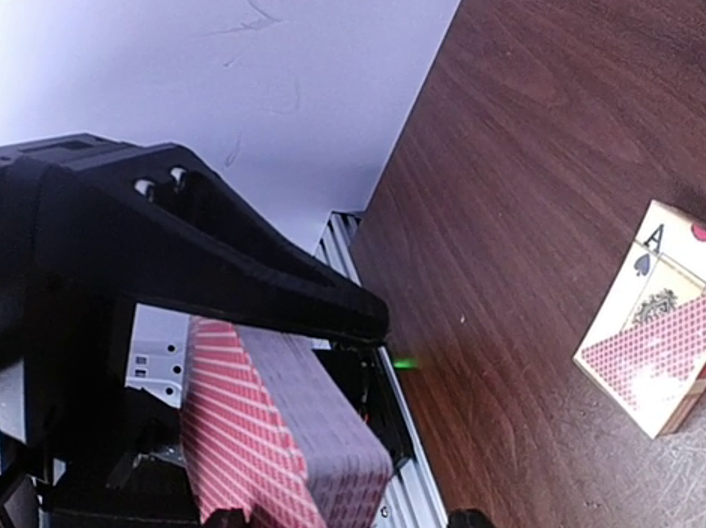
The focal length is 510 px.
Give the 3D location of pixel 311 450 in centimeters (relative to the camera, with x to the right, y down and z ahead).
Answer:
(-0.6, 2.8, 7.4)

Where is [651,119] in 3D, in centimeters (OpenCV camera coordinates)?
(15.9, -7.7, 23.2)

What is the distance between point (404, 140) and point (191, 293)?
0.408 m

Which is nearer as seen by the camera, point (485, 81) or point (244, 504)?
point (244, 504)

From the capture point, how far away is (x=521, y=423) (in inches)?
11.74

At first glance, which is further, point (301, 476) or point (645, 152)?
point (645, 152)

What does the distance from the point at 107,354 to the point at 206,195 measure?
0.061m

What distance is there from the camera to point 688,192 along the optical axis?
21.0cm

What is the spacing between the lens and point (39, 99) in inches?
17.10

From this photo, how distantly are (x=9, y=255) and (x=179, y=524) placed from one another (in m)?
0.082

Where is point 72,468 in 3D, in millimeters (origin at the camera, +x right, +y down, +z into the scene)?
(-81, 59, 123)

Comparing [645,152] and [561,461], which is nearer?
[645,152]

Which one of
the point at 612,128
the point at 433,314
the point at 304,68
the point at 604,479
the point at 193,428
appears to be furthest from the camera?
the point at 304,68

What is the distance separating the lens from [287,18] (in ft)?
1.445

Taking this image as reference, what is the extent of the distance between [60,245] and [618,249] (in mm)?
257

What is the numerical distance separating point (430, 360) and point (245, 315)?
0.317 meters

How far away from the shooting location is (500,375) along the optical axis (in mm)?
324

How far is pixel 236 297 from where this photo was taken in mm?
101

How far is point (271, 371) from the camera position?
91mm

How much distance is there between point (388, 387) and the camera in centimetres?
45.0

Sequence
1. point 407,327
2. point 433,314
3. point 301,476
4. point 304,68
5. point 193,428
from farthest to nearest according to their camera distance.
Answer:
point 304,68
point 407,327
point 433,314
point 193,428
point 301,476

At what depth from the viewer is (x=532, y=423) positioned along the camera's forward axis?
291 mm

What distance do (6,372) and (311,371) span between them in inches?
2.75
